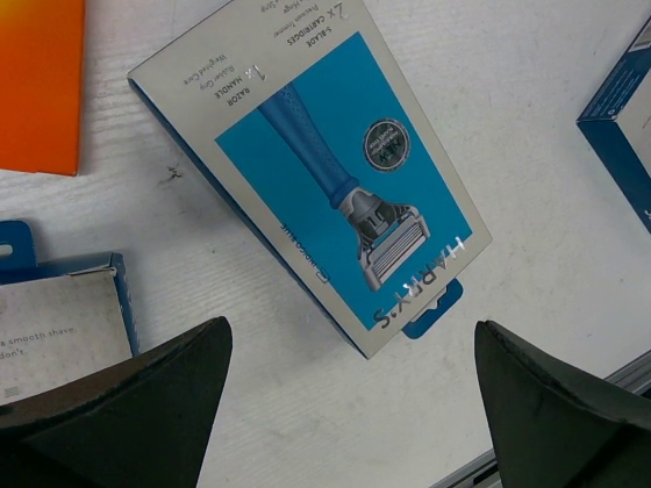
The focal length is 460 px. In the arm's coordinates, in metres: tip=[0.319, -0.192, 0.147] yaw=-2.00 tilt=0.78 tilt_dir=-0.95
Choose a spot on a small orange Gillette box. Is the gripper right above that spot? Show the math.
Small orange Gillette box: at (42, 22)
Going straight down, the gripper lands at: (263, 257)
Gap right in the picture ≈ -0.090 m
Gap up in the picture ≈ 0.107 m
Picture right, in the arm's axes = (cos(yaw), sin(yaw)) = (cos(-2.00), sin(-2.00)) = (-0.416, -0.909)
Picture up, in the arm's axes = (-sin(yaw), cos(yaw)) = (0.909, -0.416)
Move = gap right × picture right + gap up × picture up = -0.090 × (-0.416, -0.909) + 0.107 × (0.909, -0.416) = (0.135, 0.037) m
New position = tip + move = (0.319, -0.192) + (0.135, 0.037) = (0.454, -0.155) m
Distance to move = √(0.135² + 0.037²) = 0.140 m
Lined up (within 0.02 m)? 0.140 ≥ 0.02, so no
